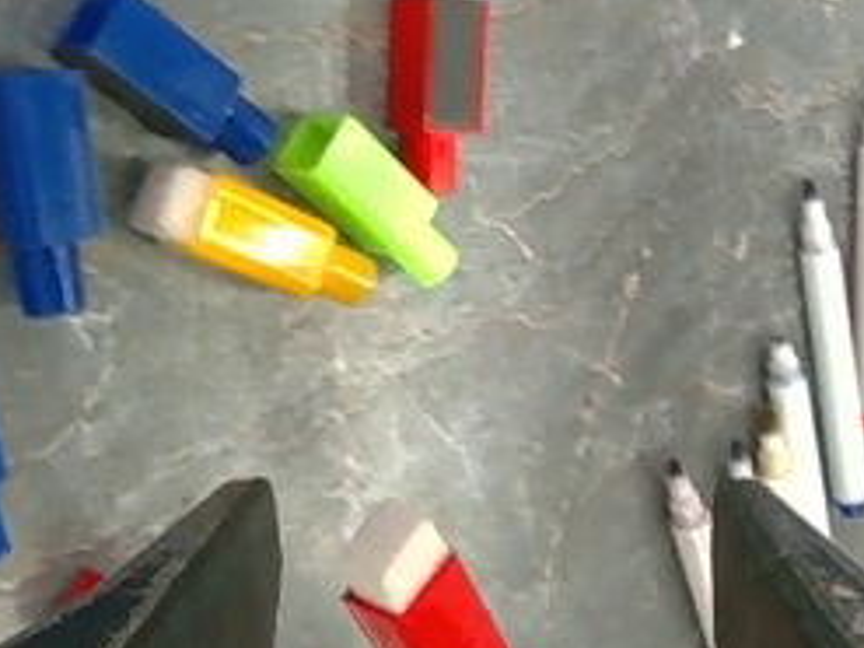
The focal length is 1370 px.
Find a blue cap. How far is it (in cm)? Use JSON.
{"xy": [36, 145], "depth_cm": 18.2}
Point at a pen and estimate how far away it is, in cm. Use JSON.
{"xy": [820, 257], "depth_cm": 31.7}
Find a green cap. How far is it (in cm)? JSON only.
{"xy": [330, 155], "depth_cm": 21.4}
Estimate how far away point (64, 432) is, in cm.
20.4
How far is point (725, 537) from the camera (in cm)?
13.4
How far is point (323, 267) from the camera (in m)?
0.217
